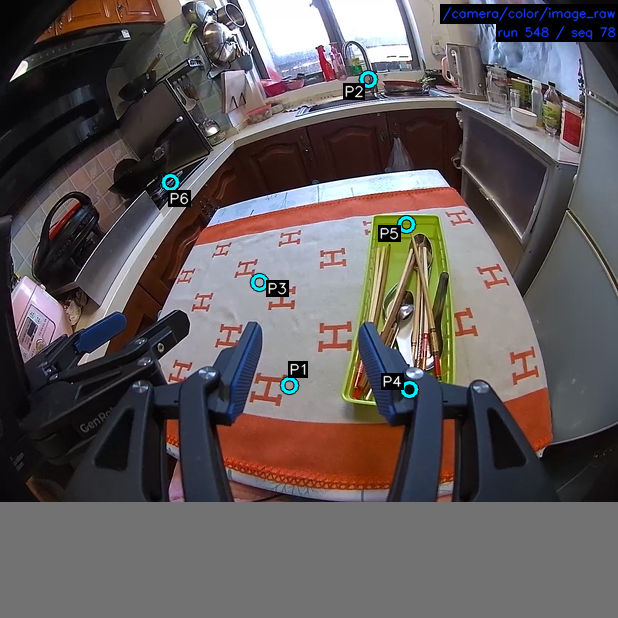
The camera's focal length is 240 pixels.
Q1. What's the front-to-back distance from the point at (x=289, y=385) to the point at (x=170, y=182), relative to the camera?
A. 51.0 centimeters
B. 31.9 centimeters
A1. A

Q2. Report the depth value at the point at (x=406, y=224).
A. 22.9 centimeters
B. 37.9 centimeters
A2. B

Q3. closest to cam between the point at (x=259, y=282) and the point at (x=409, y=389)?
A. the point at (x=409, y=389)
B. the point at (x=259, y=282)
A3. A

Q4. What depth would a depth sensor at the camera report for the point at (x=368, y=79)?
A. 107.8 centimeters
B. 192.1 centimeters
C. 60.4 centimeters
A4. A

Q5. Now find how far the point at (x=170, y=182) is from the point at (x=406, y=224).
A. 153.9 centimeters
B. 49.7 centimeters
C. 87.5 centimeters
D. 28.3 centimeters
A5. C

